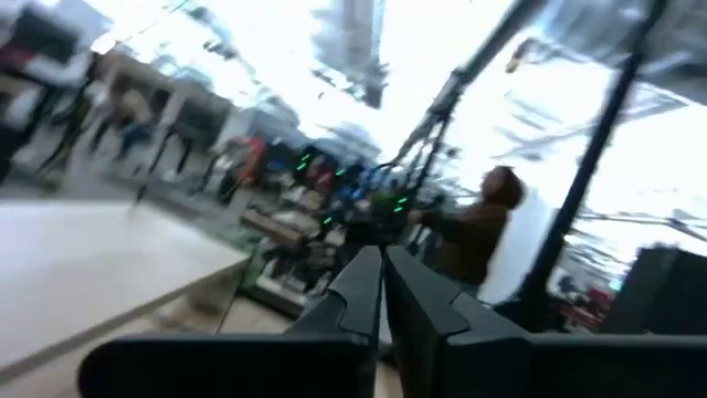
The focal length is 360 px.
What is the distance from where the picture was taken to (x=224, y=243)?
54.1cm

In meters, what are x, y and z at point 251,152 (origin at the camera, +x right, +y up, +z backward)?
(-1.494, 0.713, -5.119)

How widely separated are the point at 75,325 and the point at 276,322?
20.42 inches

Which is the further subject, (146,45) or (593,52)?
(146,45)

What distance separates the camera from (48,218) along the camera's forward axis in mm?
352

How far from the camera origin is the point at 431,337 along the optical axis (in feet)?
0.206

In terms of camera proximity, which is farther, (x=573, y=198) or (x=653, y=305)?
(x=653, y=305)

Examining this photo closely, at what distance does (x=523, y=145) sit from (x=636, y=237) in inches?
65.26

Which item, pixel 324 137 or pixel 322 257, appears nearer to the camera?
pixel 322 257

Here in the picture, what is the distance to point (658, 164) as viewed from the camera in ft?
10.968

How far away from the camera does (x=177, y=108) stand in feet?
16.821

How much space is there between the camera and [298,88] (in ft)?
16.384

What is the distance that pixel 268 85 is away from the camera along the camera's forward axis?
504.6cm

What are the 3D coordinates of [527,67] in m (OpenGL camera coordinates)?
(1.654, 1.288, -3.419)

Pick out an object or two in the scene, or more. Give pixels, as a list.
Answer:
- person [486,226]

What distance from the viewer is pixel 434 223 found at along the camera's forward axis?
1.985 metres

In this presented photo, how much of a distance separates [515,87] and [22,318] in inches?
165.88

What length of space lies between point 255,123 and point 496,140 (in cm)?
327.7
